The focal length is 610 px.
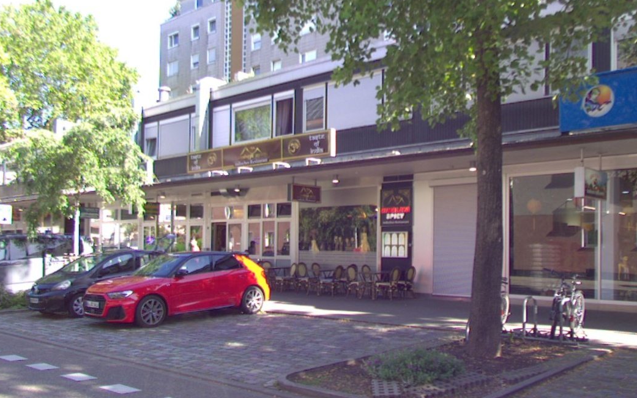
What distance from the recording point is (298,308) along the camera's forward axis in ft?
47.7

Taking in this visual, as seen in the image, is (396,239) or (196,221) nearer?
(396,239)

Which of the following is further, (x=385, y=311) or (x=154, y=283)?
(x=385, y=311)

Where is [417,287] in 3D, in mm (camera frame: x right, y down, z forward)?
(2711, 2364, 16558)

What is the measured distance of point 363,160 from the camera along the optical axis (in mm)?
18228

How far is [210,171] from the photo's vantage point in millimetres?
19917

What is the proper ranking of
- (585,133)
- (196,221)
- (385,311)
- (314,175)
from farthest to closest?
(196,221), (314,175), (385,311), (585,133)

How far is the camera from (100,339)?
35.3ft

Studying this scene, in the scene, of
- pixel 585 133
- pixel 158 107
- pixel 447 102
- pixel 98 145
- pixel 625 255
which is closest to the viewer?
pixel 447 102

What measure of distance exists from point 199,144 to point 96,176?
259 inches

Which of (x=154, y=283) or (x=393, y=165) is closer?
(x=154, y=283)

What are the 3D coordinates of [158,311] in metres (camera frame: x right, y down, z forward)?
(-3.13, 2.15, 12.01)

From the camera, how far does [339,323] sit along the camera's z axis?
475 inches

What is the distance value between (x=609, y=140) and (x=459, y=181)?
459 cm

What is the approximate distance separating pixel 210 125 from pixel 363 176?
7.94 m

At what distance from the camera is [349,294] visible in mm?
17814

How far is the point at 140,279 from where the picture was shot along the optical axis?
12.3 metres

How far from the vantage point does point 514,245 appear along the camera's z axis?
49.7ft

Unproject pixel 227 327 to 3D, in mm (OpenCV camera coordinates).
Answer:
(-1754, 2423, 11795)

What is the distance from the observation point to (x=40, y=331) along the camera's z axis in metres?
11.9

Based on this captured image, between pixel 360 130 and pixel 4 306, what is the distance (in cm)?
1053

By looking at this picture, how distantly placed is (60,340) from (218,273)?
11.4ft

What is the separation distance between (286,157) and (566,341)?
1036 cm
